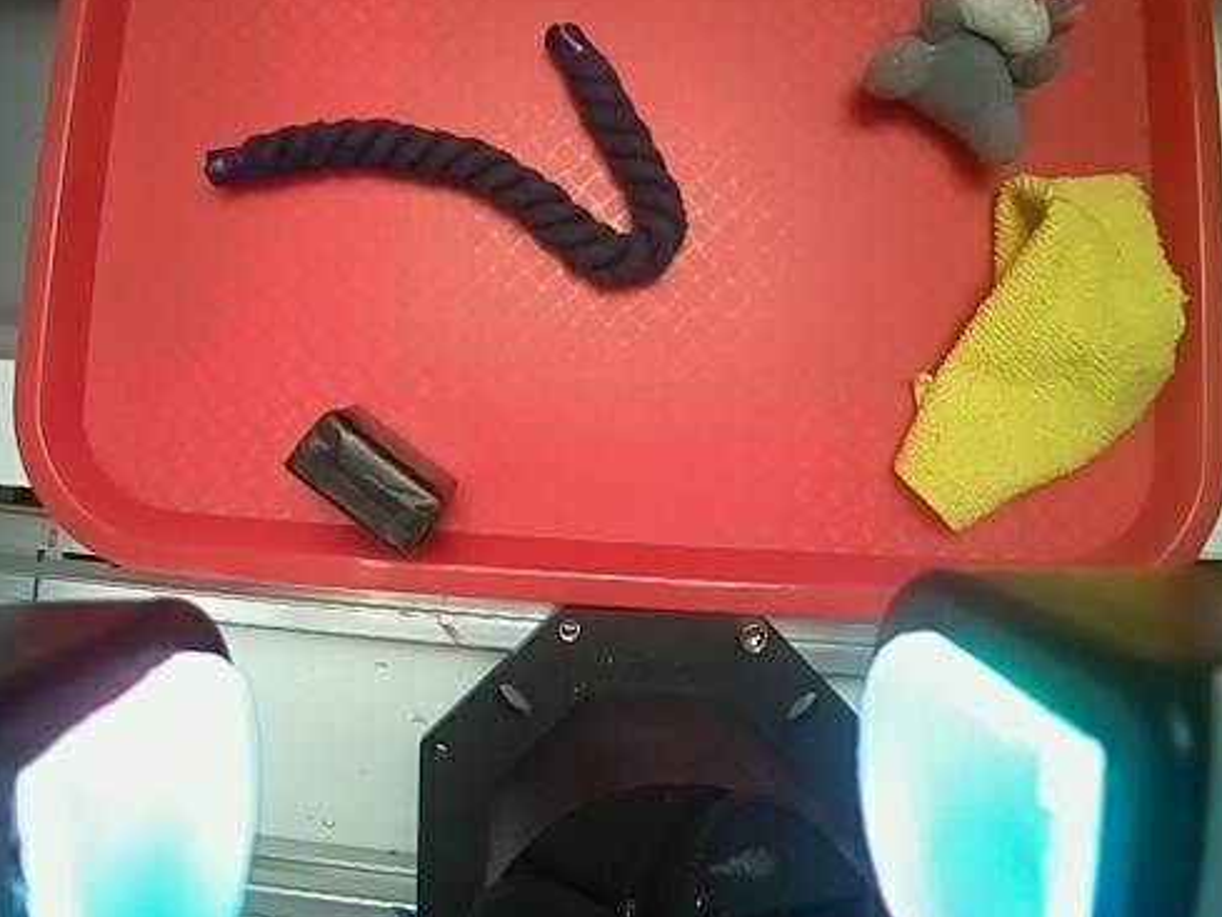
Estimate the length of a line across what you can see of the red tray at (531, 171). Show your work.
Real size ~ 41.8 cm
Endpoints: (44, 150), (1220, 203)
Size in pixels = sqrt((1220 - 44)**2 + (203 - 150)**2) = 1177 px
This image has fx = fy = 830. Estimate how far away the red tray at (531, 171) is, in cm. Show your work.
Distance from the camera = focal length * real size / size in pixels = 830 * 41.8 / 1177 = 29.5 cm
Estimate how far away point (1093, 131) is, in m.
0.291
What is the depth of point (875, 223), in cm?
29.1
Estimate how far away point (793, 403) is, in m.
0.286
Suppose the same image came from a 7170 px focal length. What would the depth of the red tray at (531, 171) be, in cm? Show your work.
Distance from the camera = focal length * real size / size in pixels = 7170 * 41.8 / 1177 = 254.6 cm
